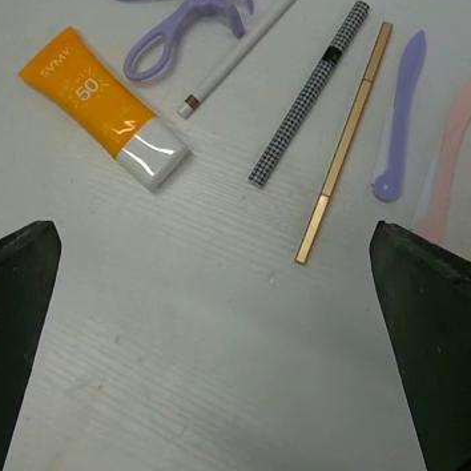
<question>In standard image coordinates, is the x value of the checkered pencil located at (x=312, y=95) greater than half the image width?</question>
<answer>yes</answer>
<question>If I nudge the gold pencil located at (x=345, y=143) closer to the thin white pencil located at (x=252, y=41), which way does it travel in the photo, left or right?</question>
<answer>left</answer>
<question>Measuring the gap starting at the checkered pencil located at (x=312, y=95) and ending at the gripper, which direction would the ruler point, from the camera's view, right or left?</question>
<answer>left</answer>
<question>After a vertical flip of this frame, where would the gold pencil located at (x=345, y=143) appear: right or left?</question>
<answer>right</answer>
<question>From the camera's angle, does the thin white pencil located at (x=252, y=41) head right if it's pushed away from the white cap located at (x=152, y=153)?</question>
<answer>yes</answer>
